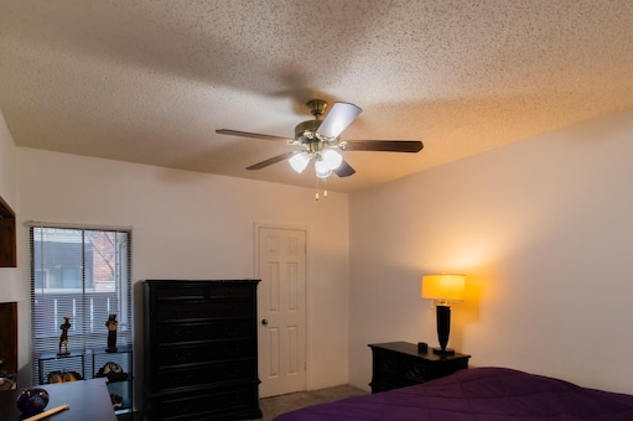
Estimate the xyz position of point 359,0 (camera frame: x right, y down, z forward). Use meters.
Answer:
(0.17, -0.81, 1.65)

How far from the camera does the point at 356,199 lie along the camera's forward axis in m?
5.42

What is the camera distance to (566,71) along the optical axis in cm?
229

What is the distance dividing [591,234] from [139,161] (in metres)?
3.84

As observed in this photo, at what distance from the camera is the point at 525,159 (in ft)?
11.3

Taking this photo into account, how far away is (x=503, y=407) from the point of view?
2583mm

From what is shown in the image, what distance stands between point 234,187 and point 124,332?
184 centimetres

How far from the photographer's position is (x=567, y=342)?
305 centimetres

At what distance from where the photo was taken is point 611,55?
212cm

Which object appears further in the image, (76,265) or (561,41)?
(76,265)

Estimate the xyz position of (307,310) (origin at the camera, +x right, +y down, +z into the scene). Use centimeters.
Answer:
(-11, 120, 511)

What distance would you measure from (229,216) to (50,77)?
2.59 m

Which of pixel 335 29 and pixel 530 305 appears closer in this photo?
pixel 335 29

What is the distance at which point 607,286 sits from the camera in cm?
285

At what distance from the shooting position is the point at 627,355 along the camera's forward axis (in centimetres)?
271

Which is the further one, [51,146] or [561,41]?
[51,146]

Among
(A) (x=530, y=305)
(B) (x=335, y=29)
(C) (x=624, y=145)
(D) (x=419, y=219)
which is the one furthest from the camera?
(D) (x=419, y=219)

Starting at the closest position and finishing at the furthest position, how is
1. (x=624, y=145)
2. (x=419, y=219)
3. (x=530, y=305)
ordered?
(x=624, y=145)
(x=530, y=305)
(x=419, y=219)

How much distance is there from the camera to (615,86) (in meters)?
2.48

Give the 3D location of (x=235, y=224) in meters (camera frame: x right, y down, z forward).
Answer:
(-0.90, 0.16, 4.71)

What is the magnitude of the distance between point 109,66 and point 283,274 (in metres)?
3.27

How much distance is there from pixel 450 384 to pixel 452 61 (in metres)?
2.15

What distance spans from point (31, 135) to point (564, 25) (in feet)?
11.8
